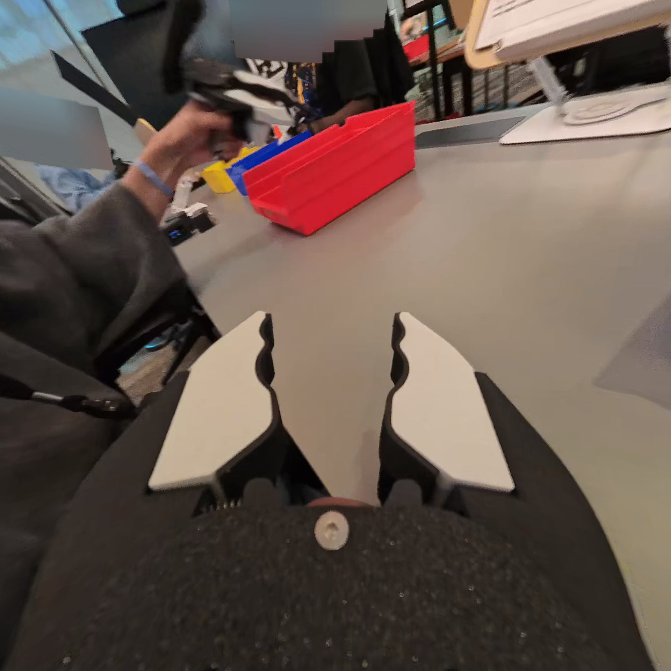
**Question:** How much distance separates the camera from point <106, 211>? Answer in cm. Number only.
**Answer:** 40.5

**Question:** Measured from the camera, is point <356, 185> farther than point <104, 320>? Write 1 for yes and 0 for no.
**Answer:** 1

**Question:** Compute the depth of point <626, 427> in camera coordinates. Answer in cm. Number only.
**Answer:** 15.2

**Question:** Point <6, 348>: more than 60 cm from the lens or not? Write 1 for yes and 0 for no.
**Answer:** 0

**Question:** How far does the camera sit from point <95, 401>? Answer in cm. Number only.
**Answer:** 26.6

